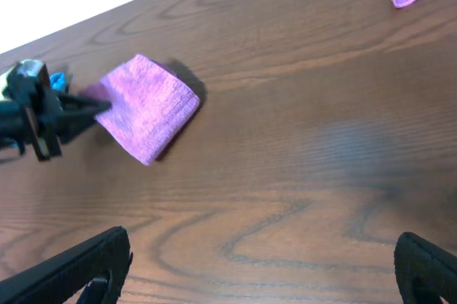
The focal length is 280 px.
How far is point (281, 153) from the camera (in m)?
0.332
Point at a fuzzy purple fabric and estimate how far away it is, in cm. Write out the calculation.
Location: (154, 100)
Edges: (111, 132), (172, 71)
Span in the image = √((172 − 111)² + (132 − 71)²) = 86 px
Physical span ≈ 12.2 cm
Depth = focal length × physical span ÷ span in the image = 280 × 12.2 ÷ 86 = 39.7 cm
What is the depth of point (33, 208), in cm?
44.4
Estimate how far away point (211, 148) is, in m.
0.372
